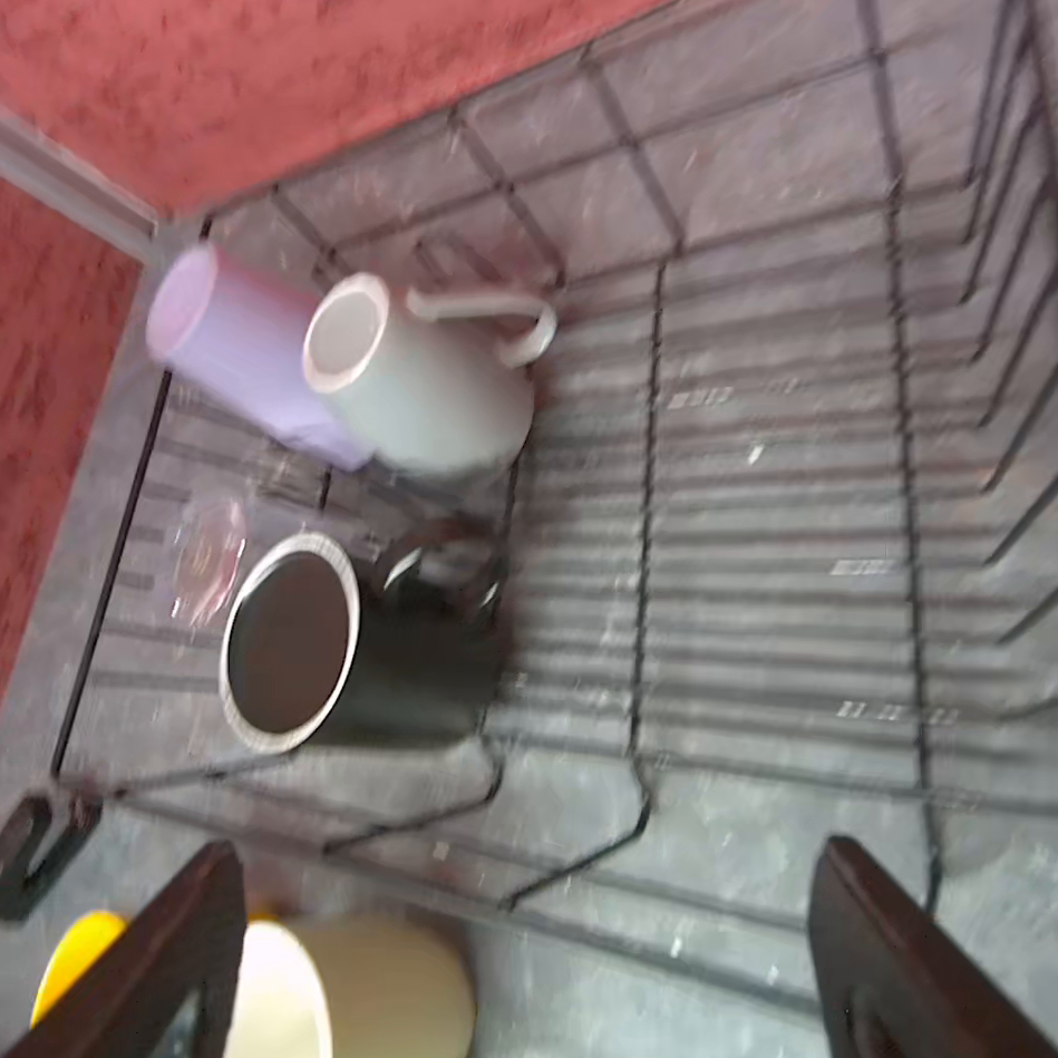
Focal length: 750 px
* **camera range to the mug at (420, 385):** 34.1 centimeters
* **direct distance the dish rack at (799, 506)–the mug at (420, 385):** 17.7 centimeters
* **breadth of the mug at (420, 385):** 8.2 centimeters
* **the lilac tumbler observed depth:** 37.7 centimeters
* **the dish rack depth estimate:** 33.5 centimeters
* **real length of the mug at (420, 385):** 11.6 centimeters
